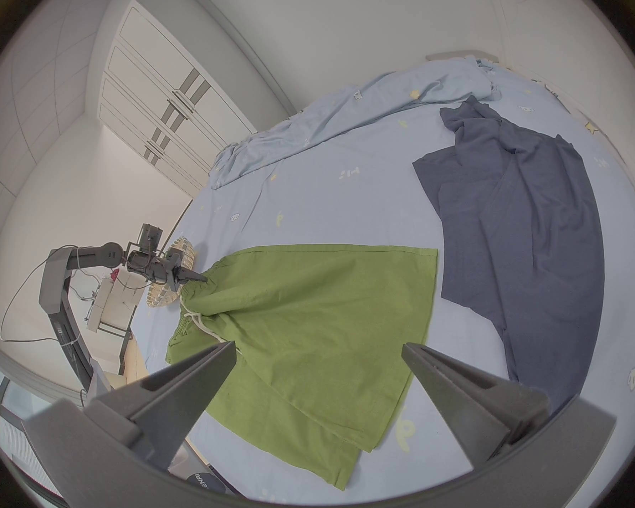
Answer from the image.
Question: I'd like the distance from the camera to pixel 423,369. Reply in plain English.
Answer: The estimated depth of pixel 423,369 from the camera is 6.8 cm.

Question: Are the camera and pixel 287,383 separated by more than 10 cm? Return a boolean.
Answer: true

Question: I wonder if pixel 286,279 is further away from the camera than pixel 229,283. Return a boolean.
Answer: false

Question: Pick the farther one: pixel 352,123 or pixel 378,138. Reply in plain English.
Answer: Comparing how far pixel 352,123 and pixel 378,138 are from the camera, the farther is pixel 352,123.

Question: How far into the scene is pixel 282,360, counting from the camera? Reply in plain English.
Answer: Seen from the camera, pixel 282,360 lies at a depth of 24.7 cm.

